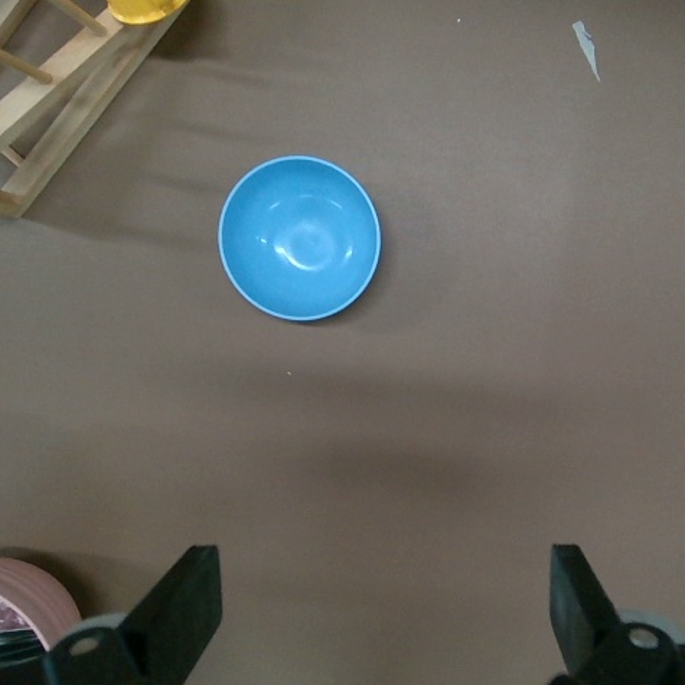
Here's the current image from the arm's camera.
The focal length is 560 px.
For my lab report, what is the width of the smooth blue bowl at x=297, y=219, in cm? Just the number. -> 13.2
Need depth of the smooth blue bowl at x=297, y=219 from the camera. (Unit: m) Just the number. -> 0.494
